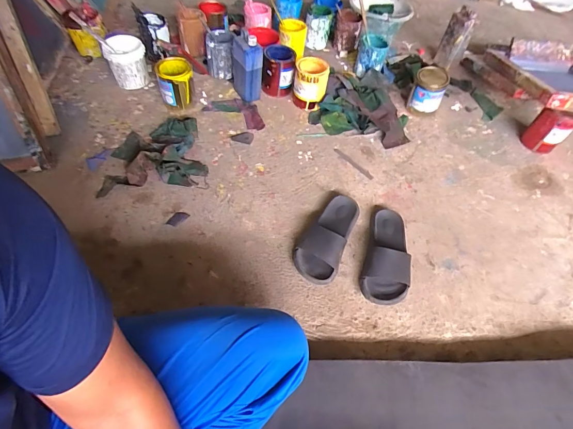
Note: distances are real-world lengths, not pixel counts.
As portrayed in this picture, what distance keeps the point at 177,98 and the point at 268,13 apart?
494 millimetres

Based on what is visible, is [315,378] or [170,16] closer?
[315,378]

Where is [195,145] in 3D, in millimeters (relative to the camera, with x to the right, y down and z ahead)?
(-267, -202, 1005)

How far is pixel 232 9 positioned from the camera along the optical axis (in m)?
1.486

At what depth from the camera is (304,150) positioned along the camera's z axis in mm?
1071

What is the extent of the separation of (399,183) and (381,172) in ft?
0.207

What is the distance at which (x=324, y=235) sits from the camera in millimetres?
831

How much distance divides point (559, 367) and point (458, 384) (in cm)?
21.9

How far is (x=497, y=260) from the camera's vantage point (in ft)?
2.988

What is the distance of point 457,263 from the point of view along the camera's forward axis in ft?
2.954

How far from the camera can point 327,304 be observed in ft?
2.625

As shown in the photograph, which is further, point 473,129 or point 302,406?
point 473,129

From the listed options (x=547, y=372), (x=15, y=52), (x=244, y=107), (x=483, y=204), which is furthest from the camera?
(x=244, y=107)

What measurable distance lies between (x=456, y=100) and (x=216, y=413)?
1.295 m

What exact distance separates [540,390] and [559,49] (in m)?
1.144

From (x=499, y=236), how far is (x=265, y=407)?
2.603 feet

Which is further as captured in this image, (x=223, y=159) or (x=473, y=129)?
(x=473, y=129)

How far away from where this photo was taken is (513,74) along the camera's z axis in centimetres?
108.0

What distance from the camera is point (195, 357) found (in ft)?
1.688

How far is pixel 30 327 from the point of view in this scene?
26.1cm

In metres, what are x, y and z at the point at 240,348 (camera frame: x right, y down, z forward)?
(-0.071, 0.208, 0.529)

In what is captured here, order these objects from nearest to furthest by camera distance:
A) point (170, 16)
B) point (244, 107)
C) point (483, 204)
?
point (483, 204) → point (244, 107) → point (170, 16)

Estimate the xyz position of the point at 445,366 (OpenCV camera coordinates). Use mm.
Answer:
(325, 312, 701)
